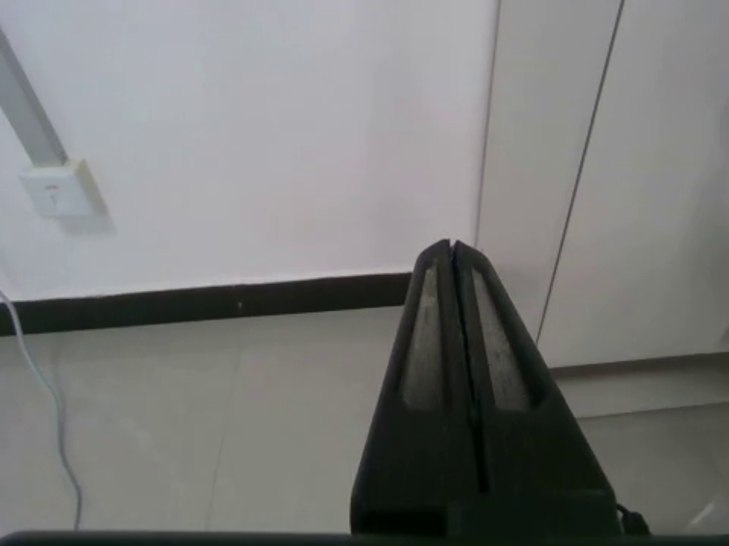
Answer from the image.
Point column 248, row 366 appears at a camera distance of 68.2 centimetres.
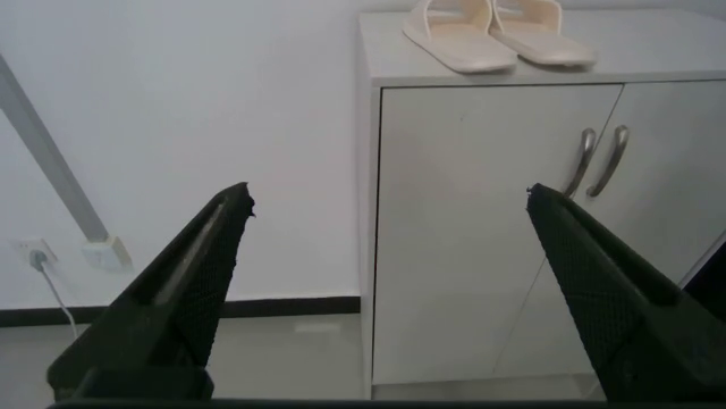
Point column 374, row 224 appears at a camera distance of 40.7 centimetres.
